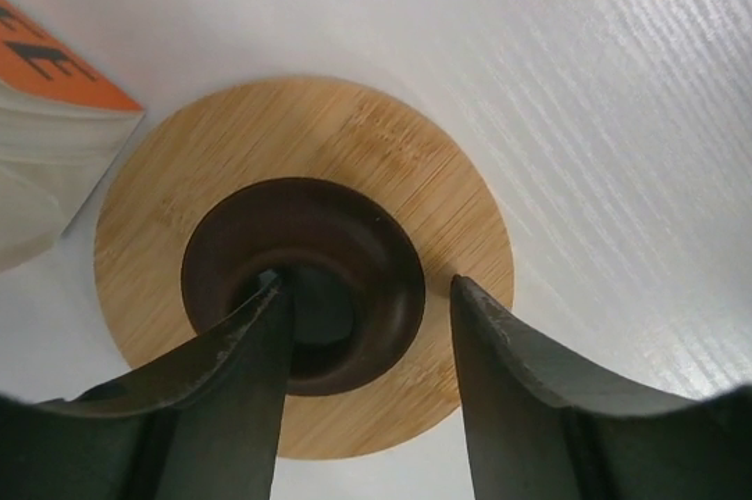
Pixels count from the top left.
For alignment with the round wooden coaster seen at (338, 131), what lateral step should the arm take? Give it in cm.
Answer:
Left: 0.8 centimetres.
At what distance from the camera does the round wooden coaster seen at (338, 131) appear? Give it in cm.
Answer:
14.0 centimetres.
